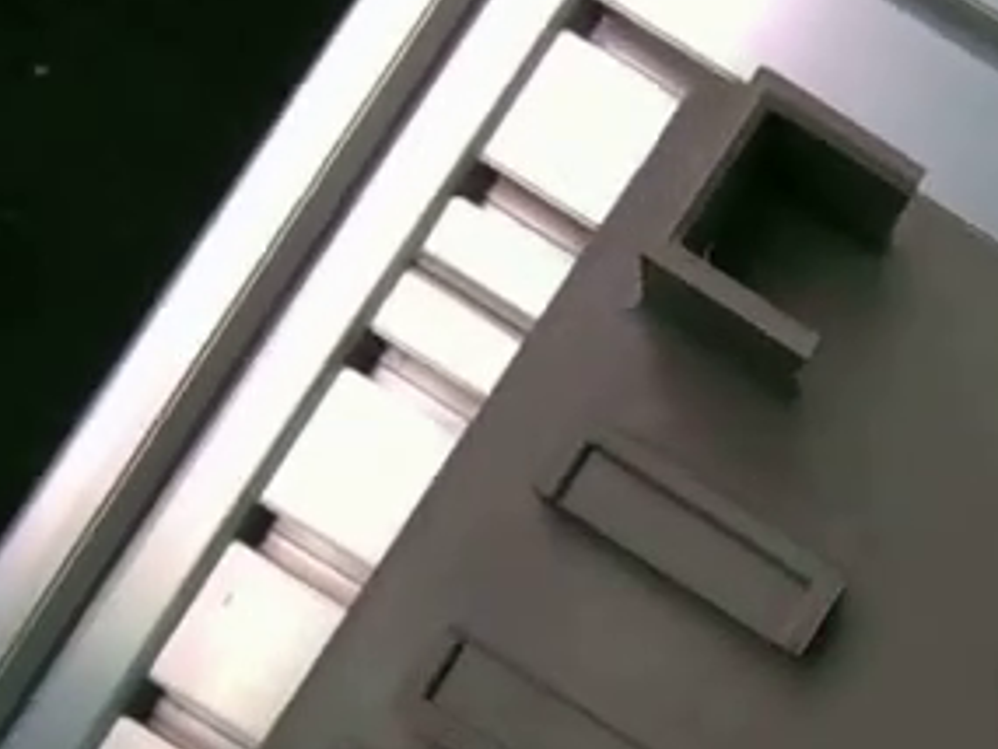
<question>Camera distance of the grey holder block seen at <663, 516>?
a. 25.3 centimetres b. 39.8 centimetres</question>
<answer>a</answer>
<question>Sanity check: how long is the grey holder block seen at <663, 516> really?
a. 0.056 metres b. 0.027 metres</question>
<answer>a</answer>
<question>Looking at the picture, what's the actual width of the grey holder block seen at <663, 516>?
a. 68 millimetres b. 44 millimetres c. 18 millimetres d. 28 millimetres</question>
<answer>c</answer>
